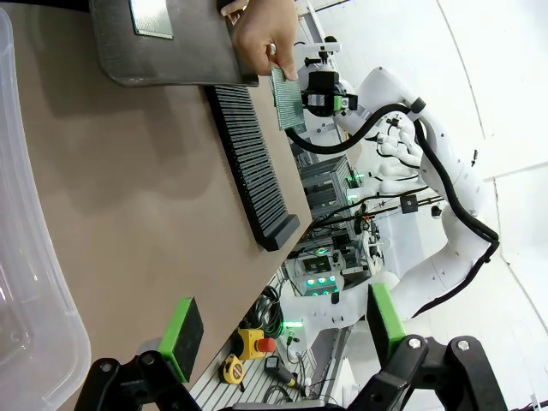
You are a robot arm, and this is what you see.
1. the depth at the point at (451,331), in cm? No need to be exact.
The depth is 279cm.
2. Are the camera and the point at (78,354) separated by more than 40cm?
No.
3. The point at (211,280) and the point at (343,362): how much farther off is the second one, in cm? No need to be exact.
Depth difference is 67cm.
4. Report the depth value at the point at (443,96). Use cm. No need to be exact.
Its depth is about 331cm.
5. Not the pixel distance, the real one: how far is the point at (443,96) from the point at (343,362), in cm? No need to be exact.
Somewhere around 348cm.
